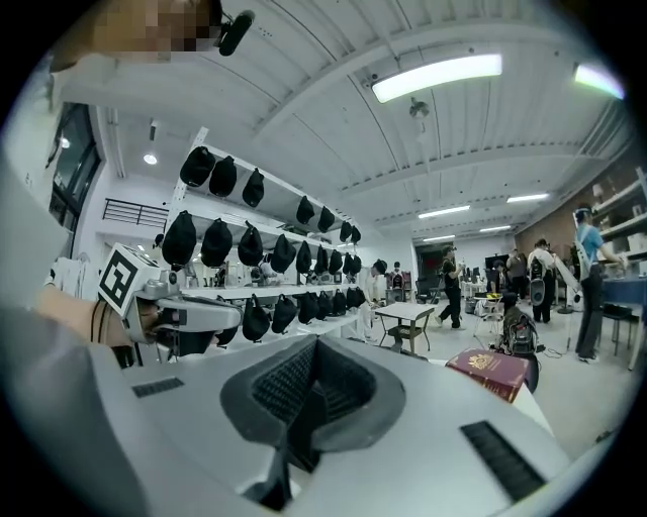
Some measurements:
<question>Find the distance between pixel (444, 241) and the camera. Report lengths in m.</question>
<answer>4.48 m</answer>
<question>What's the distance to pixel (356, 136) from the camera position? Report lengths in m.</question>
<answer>1.66 m</answer>
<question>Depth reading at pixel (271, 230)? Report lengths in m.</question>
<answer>1.00 m</answer>
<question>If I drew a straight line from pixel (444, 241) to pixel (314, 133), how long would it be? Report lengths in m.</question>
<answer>5.29 m</answer>
